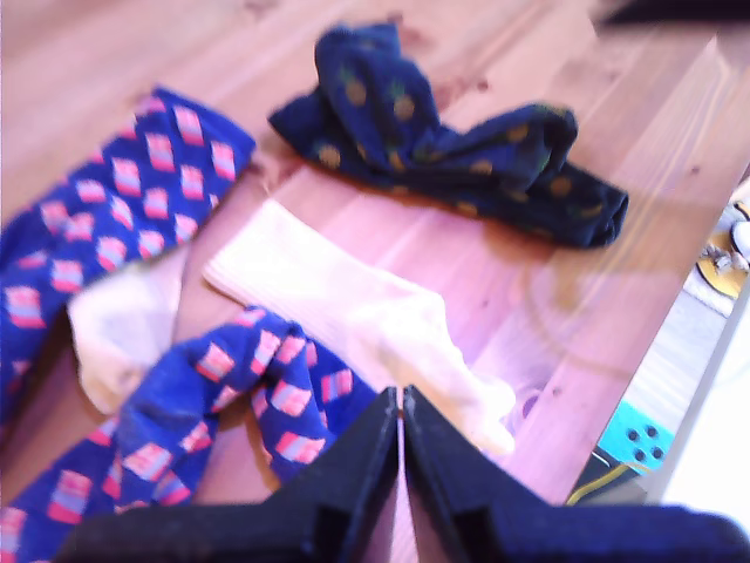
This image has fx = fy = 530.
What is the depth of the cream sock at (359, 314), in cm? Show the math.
Real size ≈ 21.0 cm
Endpoints: (231, 240), (513, 403)
Size in pixels = √((513 − 231)² + (403 − 240)²) = 326 px
Depth = focal length × real size ÷ size in pixels = 530 × 21.0 ÷ 326 = 34.1 cm
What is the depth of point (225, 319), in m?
0.34
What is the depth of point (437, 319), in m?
0.33
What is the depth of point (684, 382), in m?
1.16
